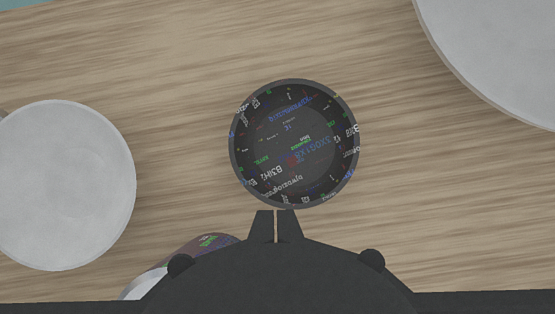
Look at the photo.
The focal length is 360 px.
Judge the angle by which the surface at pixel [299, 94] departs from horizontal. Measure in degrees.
58
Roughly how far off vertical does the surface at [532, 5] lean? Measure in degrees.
90
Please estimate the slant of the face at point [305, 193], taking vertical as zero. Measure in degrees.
35
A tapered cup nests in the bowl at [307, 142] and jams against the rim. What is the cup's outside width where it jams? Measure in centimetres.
9
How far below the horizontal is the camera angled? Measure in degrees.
86
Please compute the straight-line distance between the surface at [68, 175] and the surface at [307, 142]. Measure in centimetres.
21
